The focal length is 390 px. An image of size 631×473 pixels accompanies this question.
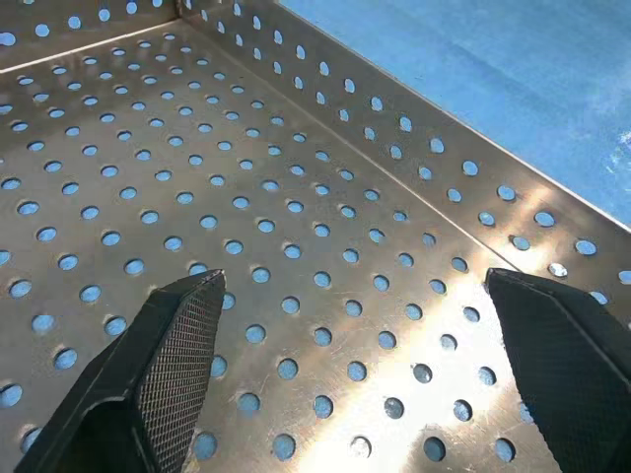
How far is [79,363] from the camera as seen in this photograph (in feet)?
0.401

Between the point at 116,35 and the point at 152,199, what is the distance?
11.9 centimetres

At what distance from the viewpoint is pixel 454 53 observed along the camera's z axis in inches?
10.76

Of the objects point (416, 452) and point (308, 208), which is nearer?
point (416, 452)

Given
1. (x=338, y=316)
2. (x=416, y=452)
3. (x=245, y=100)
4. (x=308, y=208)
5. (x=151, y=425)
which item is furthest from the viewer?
(x=245, y=100)

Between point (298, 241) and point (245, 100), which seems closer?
point (298, 241)

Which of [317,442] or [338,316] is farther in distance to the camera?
[338,316]

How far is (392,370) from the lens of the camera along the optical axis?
133 millimetres

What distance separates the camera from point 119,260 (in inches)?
5.72

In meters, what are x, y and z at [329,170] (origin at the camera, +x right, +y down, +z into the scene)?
(0.009, -0.030, 0.184)

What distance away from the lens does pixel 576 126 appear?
0.237 meters

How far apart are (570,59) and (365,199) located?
0.772ft

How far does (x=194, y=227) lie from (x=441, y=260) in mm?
102

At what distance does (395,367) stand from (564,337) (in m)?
0.071

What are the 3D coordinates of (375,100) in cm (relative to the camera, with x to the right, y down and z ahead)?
(3.0, -6.3, 18.0)

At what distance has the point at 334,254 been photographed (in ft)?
0.516

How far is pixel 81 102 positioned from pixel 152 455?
0.187 metres

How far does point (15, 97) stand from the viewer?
0.187 m

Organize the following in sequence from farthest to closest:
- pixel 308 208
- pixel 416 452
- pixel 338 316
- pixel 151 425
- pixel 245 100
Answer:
pixel 245 100 > pixel 308 208 > pixel 338 316 > pixel 416 452 > pixel 151 425

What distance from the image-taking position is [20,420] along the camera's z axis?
0.365 feet

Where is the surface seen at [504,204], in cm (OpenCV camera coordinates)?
(8.0, -1.3, 16.2)

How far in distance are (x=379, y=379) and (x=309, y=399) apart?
0.025m

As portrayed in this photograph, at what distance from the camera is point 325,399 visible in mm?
125
